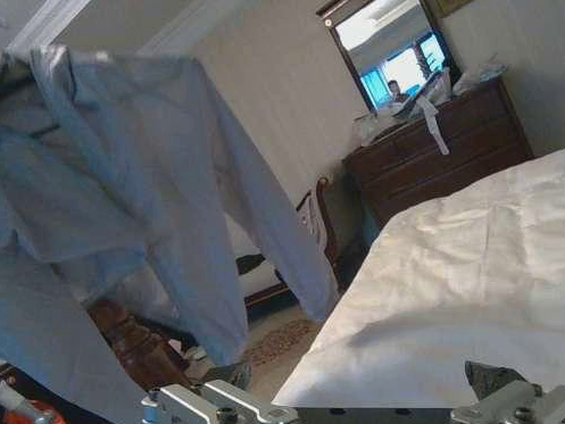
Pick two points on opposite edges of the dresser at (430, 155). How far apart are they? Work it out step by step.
True size ~ 114.3 cm
Endpoints: (358, 188), (516, 117)
Size in pixels = sqrt((516 - 358)**2 + (188 - 117)**2) = 173 px
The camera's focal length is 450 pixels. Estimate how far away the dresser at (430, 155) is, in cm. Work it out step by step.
Distance from the camera = focal length * true size / size in pixels = 450 * 114.3 / 173 = 297.3 cm
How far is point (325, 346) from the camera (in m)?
0.920
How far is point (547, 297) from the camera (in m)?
0.685
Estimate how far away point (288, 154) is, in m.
3.870
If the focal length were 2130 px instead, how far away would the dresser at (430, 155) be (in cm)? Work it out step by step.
Distance from the camera = focal length * true size / size in pixels = 2130 * 114.3 / 173 = 1407.3 cm
